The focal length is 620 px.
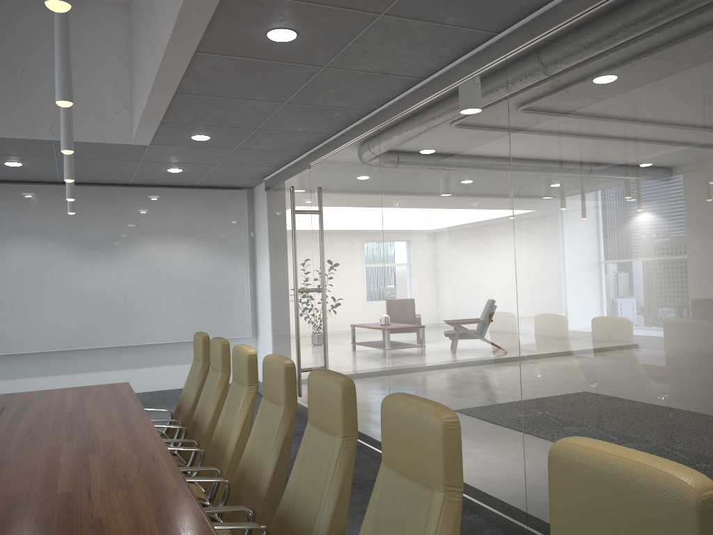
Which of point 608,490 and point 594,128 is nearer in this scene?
point 608,490

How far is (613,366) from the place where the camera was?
352 cm

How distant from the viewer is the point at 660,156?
320 centimetres

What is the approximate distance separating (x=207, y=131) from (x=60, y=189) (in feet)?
12.7

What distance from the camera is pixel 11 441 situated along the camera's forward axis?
388 centimetres

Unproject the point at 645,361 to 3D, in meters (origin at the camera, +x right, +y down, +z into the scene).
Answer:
(1.55, 0.51, 3.32)

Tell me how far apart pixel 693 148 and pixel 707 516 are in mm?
2334

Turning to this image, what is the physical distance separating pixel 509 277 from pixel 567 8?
1761mm

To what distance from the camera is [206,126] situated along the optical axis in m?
6.44

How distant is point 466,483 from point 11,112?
5757 mm

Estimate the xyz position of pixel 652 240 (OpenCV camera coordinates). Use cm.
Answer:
(156, -14, 326)

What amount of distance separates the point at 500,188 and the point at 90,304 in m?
7.20

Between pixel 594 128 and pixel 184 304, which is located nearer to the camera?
pixel 594 128

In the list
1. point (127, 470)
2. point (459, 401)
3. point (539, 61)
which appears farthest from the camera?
point (459, 401)

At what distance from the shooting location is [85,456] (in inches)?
136

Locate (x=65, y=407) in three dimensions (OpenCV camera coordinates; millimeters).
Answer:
(-2336, 1127, 4961)

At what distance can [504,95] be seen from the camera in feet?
14.3

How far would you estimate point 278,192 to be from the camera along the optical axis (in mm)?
9218

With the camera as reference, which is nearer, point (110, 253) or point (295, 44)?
point (295, 44)

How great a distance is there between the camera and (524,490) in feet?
14.0

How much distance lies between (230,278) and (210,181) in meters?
1.64

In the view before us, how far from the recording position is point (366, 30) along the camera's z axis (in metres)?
4.16

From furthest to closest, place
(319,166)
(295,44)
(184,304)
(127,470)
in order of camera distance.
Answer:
(184,304)
(319,166)
(295,44)
(127,470)
